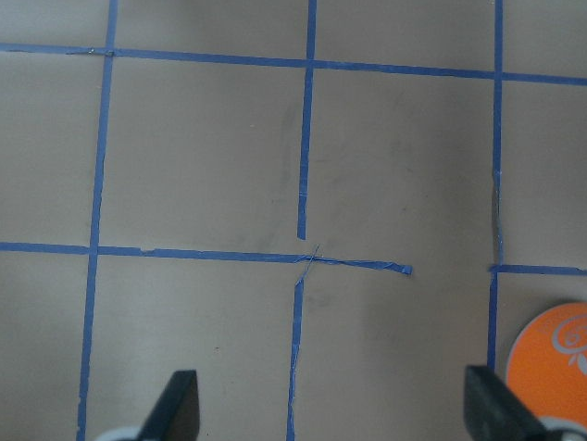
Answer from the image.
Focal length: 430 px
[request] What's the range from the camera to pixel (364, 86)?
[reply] about 52.7 centimeters
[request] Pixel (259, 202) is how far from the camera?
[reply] about 51.6 centimeters
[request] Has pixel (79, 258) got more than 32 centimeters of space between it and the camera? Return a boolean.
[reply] true
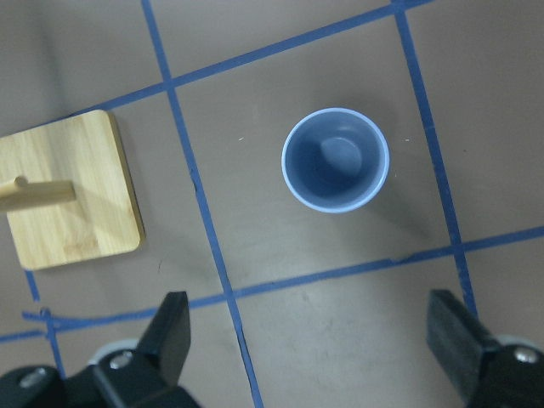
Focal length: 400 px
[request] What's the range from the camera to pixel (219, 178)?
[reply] about 42.1 centimeters
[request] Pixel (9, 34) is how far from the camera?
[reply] about 44.5 centimeters
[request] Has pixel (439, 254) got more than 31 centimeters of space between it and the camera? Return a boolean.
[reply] true
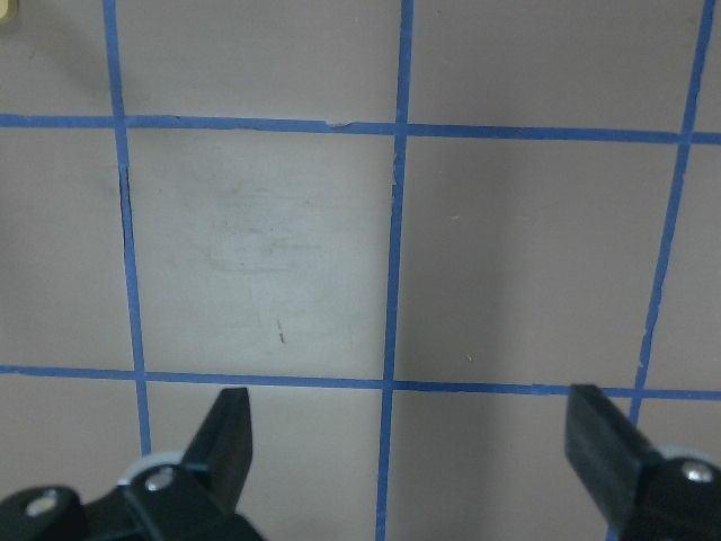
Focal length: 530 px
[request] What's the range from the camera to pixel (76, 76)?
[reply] about 43.8 centimeters
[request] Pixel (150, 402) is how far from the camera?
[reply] about 51.7 centimeters
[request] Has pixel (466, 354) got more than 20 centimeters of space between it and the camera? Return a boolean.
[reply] true
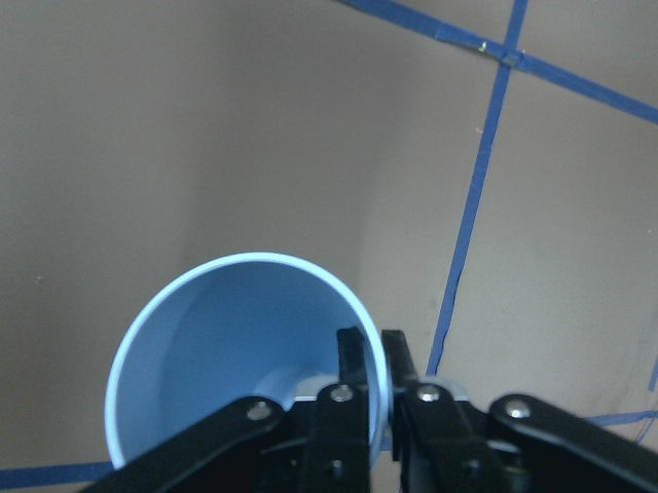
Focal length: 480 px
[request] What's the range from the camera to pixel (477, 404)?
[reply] about 32.2 centimeters
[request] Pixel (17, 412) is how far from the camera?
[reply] about 20.3 centimeters
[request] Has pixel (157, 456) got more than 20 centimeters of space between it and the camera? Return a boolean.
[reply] false
